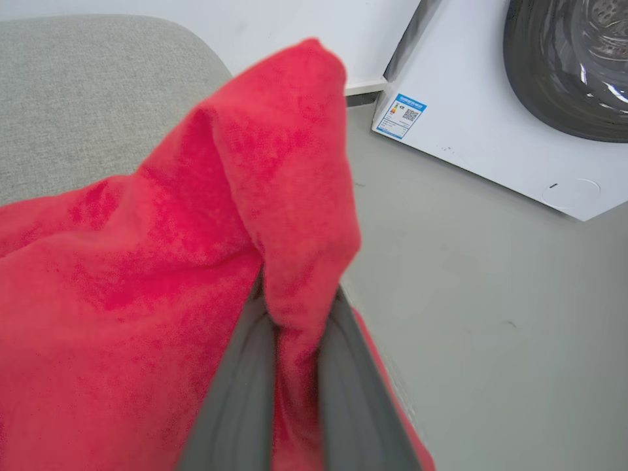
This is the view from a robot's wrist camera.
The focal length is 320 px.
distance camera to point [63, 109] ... 20.3 cm
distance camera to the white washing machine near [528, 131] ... 74.5 cm
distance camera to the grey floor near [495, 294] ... 70.6 cm
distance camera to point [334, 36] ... 65.0 cm
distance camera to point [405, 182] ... 79.2 cm
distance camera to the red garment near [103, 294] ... 10.8 cm
